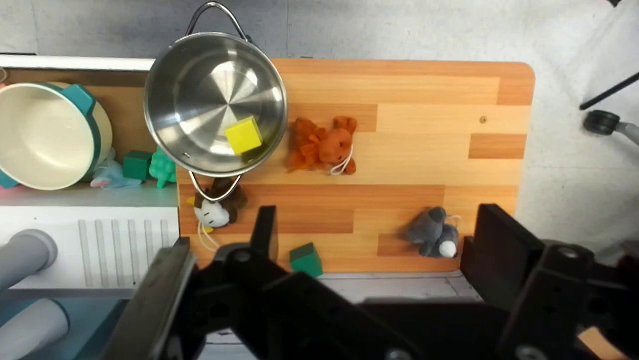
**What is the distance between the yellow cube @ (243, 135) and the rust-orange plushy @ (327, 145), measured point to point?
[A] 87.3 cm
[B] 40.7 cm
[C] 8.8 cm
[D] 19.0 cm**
C

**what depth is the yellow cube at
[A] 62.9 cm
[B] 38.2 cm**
B

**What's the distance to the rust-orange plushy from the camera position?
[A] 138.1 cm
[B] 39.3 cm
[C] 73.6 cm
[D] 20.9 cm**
B

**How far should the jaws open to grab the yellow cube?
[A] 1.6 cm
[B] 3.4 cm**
B

